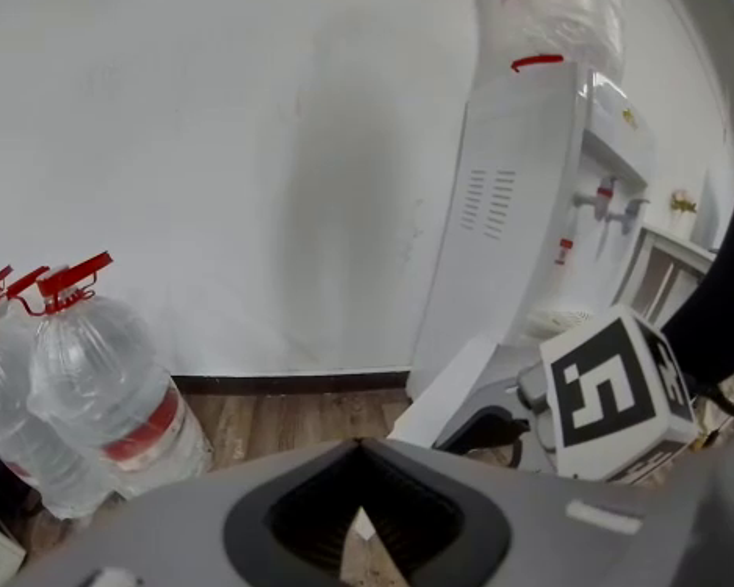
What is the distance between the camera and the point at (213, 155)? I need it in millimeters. Looks like 375 millimeters.
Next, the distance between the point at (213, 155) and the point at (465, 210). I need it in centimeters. Approximately 50.3 centimeters.
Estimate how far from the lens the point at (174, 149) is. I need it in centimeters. It's 34.6 centimeters away.
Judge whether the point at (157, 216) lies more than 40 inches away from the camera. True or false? false
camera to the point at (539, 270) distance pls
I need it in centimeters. Roughly 30.1 centimeters.
